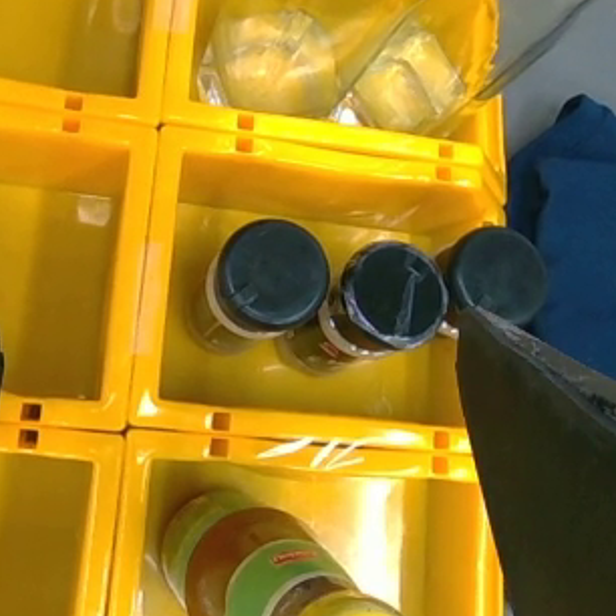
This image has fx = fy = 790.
To pick up the black cap at (274, 268), how wide is it across?
Answer:
4.1 centimeters or so.
Using depth, how far is the black cap at (274, 268) from the yellow-capped bottle at (278, 610)?
Answer:
The distance is about 11.7 centimeters.
